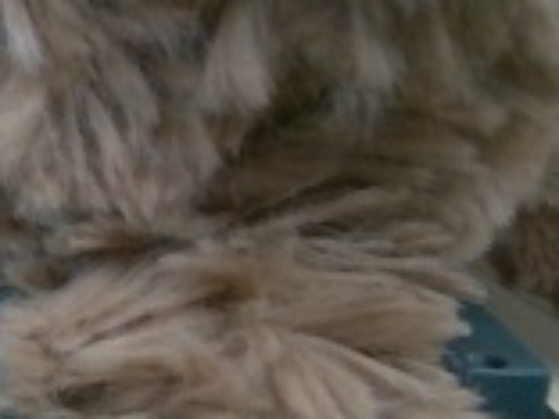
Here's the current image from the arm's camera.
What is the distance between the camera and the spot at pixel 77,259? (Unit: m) The camera is 0.078 metres from the spot at pixel 77,259.
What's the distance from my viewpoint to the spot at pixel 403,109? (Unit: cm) Depth: 7.8 centimetres.
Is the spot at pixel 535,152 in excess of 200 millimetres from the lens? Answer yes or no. no
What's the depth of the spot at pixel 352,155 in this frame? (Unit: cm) Close to 8.0 centimetres.
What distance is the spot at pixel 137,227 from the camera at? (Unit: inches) 3.0 inches from the camera.
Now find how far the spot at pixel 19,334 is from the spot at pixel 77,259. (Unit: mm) My estimate is 10 millimetres.
